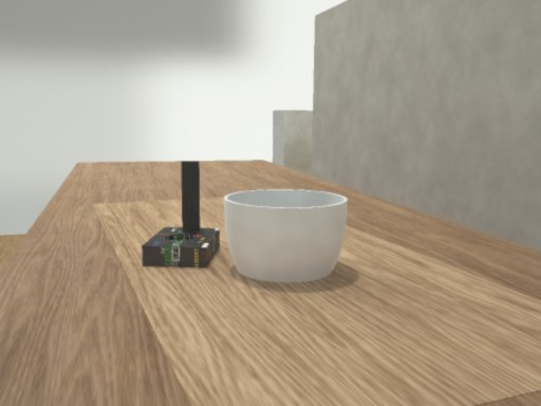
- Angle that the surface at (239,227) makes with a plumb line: 3°
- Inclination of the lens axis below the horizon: 9°
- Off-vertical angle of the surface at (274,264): 17°
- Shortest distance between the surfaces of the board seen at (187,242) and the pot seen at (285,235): 2 cm
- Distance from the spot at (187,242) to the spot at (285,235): 11 cm
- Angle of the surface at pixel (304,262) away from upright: 15°
